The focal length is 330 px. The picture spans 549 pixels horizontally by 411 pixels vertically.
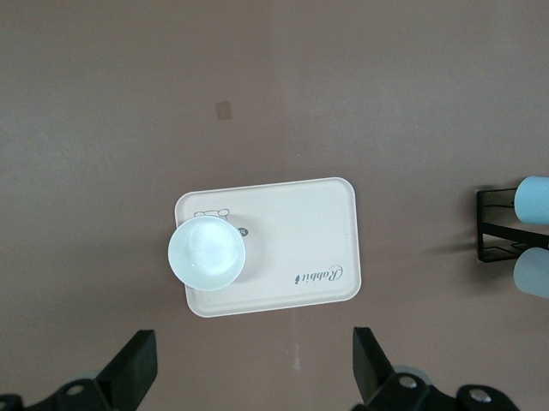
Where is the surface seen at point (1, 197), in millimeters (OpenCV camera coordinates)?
(-457, -20, 545)

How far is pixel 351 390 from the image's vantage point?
61.6cm

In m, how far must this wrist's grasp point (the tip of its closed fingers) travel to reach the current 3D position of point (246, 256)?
0.417

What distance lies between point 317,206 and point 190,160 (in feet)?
0.757

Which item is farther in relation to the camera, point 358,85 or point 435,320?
point 435,320

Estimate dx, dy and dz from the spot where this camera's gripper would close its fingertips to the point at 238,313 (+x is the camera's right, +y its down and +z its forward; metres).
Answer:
(-0.058, 0.124, 0.425)

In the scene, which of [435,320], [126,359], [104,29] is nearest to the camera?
[126,359]

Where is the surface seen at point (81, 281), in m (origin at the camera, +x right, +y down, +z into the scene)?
(-0.336, 0.124, 0.568)

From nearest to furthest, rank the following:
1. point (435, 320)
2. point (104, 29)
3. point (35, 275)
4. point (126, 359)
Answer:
point (126, 359) < point (104, 29) < point (35, 275) < point (435, 320)

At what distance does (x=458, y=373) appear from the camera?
626mm

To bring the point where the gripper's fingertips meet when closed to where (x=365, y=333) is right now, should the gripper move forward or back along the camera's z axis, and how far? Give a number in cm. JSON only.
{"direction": "back", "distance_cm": 2.3}

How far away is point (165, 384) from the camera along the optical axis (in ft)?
1.951

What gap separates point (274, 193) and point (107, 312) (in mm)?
357

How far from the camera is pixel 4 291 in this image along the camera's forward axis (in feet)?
1.843

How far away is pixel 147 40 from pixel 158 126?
0.137 meters

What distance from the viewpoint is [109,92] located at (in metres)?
0.538

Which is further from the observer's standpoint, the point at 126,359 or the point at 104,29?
the point at 104,29

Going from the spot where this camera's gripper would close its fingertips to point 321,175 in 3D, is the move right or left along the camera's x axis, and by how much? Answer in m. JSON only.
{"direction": "right", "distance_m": 0.086}

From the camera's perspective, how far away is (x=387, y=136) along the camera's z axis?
572mm

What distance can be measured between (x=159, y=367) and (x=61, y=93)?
496 mm

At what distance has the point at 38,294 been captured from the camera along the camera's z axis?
56.6 centimetres

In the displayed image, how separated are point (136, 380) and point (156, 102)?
502mm

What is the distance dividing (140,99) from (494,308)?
0.735 metres

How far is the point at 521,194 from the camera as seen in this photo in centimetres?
49.9

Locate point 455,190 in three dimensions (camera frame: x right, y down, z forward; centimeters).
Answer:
(31.9, -3.3, 59.0)

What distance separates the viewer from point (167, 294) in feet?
1.899

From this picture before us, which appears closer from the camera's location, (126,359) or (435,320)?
(126,359)
